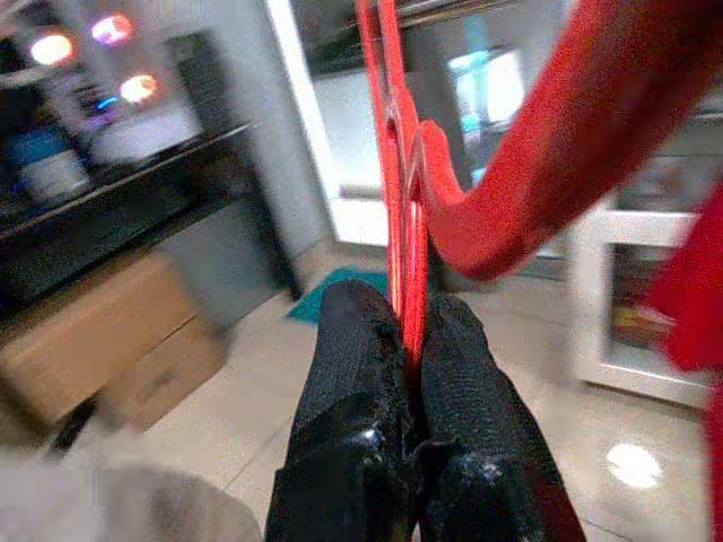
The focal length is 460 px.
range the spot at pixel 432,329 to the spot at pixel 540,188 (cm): 3.5
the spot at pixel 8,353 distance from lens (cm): 103.3
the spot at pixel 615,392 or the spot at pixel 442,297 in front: spot at pixel 442,297
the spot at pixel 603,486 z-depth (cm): 87.2
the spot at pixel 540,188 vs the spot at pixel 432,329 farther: spot at pixel 432,329
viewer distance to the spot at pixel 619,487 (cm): 86.4
